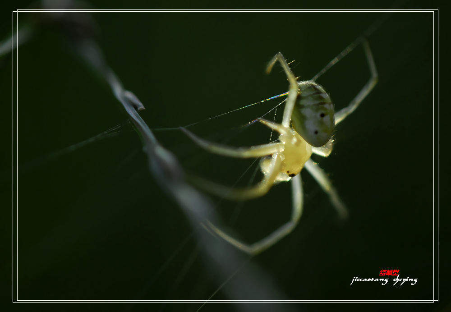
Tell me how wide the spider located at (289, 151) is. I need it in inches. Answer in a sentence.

To grasp the spider located at (289, 151), the gripper must open about 0.5 inches.

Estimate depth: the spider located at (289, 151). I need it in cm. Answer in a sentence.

The range from the camera to the spider located at (289, 151) is 2.7 centimeters.

